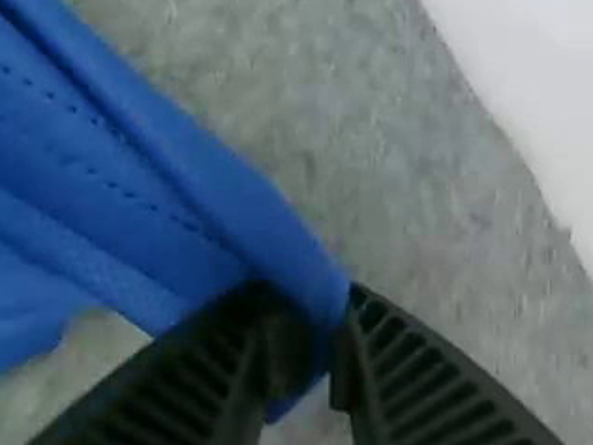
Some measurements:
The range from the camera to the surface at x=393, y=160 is 35.9 cm.
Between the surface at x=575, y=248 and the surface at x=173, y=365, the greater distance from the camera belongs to the surface at x=575, y=248.
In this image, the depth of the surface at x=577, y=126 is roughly 37.2 cm.
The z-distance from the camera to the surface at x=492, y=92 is 39.0 cm.
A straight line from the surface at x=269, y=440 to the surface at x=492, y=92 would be 18.6 cm long.
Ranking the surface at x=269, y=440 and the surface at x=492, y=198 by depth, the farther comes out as the surface at x=492, y=198.
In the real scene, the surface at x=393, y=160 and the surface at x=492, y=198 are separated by 6.1 cm, point to point.
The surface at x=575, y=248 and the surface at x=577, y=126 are 7.3 cm apart.
